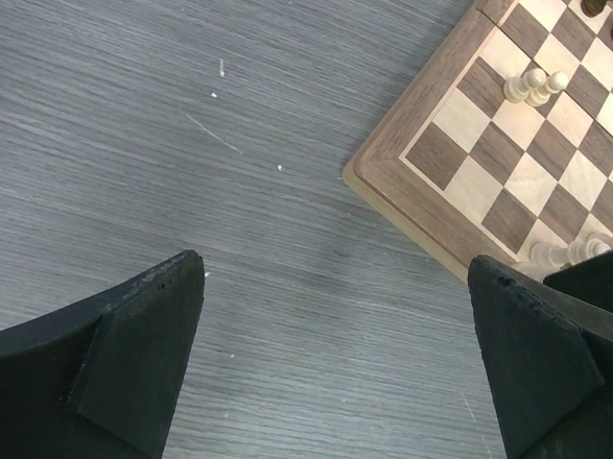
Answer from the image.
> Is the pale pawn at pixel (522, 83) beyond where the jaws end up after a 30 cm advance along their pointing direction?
no
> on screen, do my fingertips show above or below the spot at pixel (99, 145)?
below
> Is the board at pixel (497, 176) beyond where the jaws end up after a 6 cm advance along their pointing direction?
yes
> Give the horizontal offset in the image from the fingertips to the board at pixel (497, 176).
right: 0.099 m
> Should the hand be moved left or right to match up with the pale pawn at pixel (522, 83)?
right
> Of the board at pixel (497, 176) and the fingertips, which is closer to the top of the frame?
the board at pixel (497, 176)
